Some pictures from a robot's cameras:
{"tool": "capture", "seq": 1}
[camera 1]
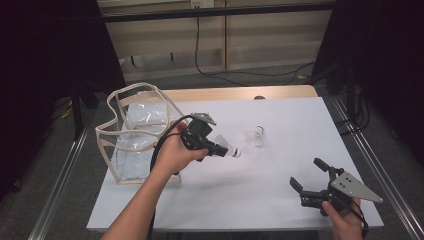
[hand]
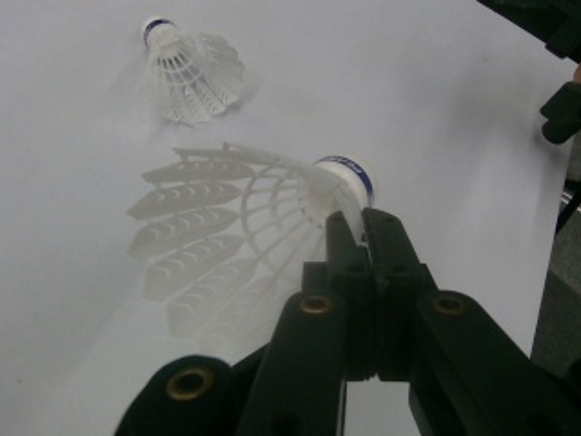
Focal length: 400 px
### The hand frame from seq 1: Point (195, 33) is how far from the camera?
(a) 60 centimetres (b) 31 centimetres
b

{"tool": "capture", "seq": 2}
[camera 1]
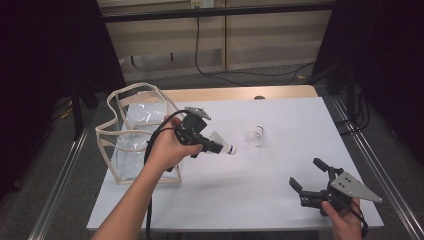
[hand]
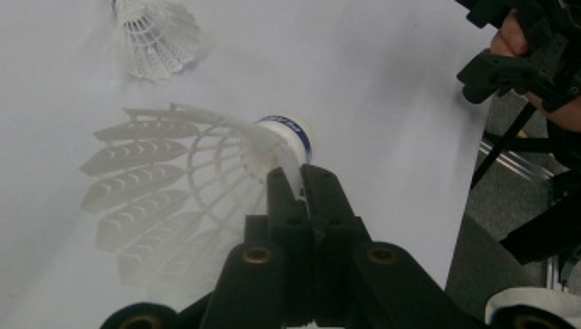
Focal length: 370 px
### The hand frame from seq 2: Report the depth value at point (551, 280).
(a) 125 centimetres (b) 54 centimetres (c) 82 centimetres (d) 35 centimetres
a

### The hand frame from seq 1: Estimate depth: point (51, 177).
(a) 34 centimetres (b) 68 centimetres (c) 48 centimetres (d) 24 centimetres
d

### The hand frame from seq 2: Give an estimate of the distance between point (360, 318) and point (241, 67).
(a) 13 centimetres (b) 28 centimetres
b

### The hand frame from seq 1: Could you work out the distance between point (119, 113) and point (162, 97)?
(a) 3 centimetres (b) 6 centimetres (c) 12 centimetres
a

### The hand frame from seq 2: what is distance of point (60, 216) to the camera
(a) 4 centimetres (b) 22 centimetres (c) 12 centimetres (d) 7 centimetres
b

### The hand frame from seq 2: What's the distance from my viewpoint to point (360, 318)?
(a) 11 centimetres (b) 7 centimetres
b

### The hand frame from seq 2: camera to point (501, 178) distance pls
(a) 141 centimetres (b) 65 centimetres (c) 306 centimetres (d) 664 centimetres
a

